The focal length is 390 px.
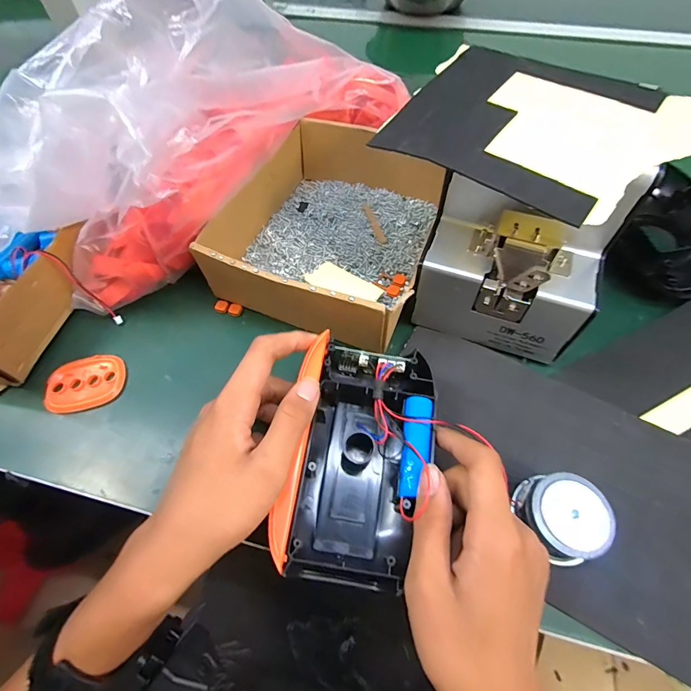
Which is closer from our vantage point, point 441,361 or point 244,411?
point 244,411

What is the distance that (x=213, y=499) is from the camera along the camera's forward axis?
0.677ft

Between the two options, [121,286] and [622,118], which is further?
[121,286]

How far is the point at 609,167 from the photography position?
9.22 inches

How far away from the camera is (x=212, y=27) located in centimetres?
29.4

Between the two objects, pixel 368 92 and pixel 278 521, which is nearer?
pixel 278 521

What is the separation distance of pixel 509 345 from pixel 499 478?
0.141 metres

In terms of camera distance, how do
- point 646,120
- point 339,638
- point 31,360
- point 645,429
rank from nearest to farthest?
point 646,120
point 645,429
point 31,360
point 339,638

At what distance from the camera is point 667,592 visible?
244 mm

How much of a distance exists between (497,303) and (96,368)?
336 mm

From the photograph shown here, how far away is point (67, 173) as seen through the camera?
0.268 m

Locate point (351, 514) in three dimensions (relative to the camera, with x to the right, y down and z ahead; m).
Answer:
(0.004, 0.113, 0.261)

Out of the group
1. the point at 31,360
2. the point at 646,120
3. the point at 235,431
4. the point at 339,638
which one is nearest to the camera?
the point at 235,431

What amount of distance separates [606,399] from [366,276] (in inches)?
9.00

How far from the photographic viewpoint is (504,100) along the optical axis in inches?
10.75

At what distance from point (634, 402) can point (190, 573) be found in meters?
0.342

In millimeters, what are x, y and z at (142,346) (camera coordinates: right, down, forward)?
(-229, 2, 439)

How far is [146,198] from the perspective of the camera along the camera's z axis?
0.891 feet

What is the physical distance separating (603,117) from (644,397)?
0.215 m

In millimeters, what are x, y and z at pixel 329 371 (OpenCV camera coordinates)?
(-12, 20, 294)

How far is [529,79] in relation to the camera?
0.942 feet

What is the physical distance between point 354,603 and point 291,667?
0.080 meters

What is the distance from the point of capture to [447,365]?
0.337m
